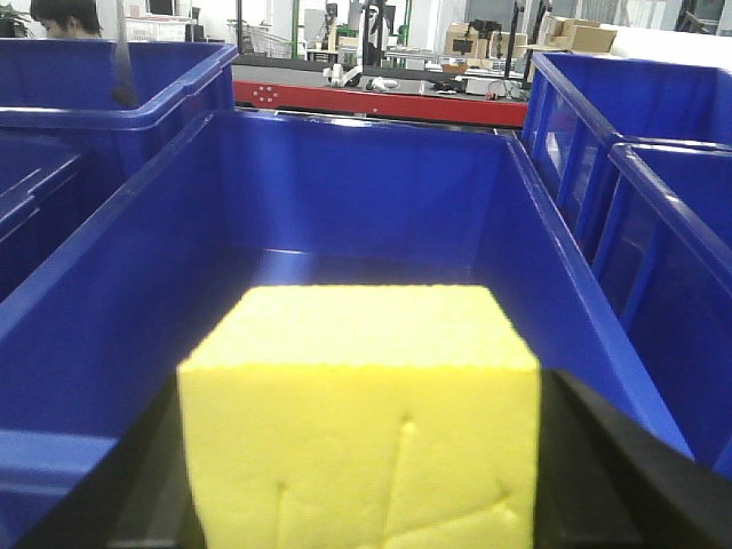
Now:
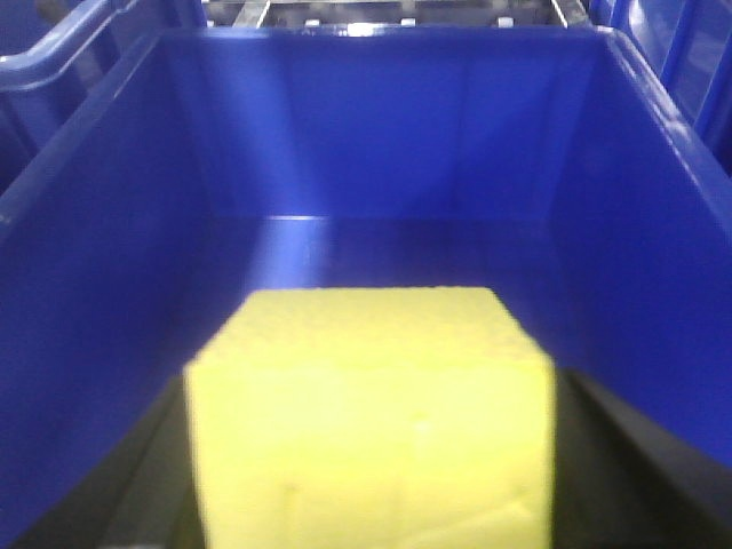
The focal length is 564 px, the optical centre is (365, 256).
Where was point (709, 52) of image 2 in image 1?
[588, 162]
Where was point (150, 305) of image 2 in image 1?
[185, 288]
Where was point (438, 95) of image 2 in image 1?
[398, 170]
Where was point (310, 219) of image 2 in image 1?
[300, 253]
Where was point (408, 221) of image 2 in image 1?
[373, 261]
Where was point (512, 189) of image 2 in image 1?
[449, 243]
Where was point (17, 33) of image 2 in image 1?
[94, 106]
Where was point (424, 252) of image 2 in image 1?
[382, 281]
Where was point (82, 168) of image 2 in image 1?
[165, 181]
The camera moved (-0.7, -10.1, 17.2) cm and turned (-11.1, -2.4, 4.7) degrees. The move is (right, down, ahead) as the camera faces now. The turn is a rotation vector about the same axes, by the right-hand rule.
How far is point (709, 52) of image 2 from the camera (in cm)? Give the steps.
In image 1: (588, 162)
Lens distortion: small
With the camera's turn undone = (588, 162) rotated by (11.1, 2.4, -4.7) degrees = (616, 21)
Disparity in x = 616 - 709 = -93 px
Pixels from centre = 616 - 365 = 251 px
Depth = (focal length * move right - pixels from centre * move ahead) / disparity = (564 * (-0.7) - 251 * 17.2) / (-93) = (-394.8 - 4317.2) / (-93) = -4712 / (-93) = 50.7 cm
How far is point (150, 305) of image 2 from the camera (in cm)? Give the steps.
In image 1: (185, 288)
Lens distortion: small
With the camera's turn undone = (185, 288) rotated by (11.1, 2.4, -4.7) degrees = (209, 192)
Disparity in y = 192 - 305 = -113 px
Pixels from centre = 192 - 256 = -64 px
Depth = (focal length * move down - pixels from centre * move ahead) / disparity = (564 * (-10.1) - (-64) * 17.2) / (-113) = (-5696.4 - (-1100.8)) / (-113) = -4595.6 / (-113) = 40.7 cm
